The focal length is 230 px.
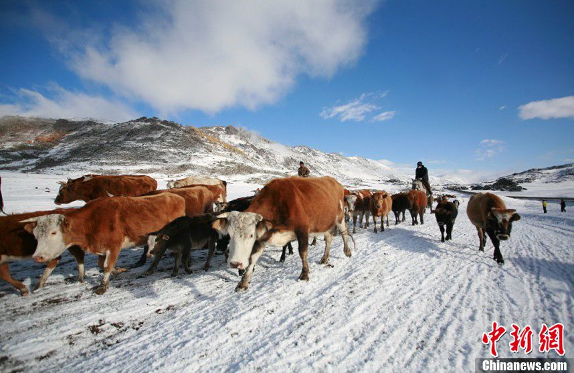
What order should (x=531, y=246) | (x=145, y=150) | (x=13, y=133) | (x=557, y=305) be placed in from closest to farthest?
(x=557, y=305) → (x=531, y=246) → (x=145, y=150) → (x=13, y=133)

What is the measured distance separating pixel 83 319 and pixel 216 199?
8772 mm

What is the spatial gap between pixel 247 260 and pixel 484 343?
3.39 meters

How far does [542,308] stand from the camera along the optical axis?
3.71 m

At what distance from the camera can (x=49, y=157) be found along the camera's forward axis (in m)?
46.6

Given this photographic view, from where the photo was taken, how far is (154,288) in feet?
15.4

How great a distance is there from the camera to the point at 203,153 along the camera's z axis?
55.2m

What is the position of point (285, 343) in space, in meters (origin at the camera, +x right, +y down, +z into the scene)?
(-0.02, 2.04, 3.02)

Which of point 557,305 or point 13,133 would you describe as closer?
point 557,305

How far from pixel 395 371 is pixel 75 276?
21.6ft

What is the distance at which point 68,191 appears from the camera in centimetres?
980

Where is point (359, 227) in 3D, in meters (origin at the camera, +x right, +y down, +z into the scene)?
(3.59, 2.02, 11.49)

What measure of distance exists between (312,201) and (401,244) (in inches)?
174

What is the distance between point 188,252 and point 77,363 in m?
2.93

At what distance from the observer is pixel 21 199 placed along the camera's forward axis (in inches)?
587

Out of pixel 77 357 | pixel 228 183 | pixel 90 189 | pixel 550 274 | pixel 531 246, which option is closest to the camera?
pixel 77 357

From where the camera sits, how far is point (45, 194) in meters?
17.2

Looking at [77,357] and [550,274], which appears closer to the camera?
[77,357]

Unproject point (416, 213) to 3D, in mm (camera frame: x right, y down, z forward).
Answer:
(6868, 1420, 12344)

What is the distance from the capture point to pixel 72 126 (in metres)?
78.8

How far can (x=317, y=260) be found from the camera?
6246 millimetres

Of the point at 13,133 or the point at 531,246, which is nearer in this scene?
the point at 531,246

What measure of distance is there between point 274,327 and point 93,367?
7.19 feet
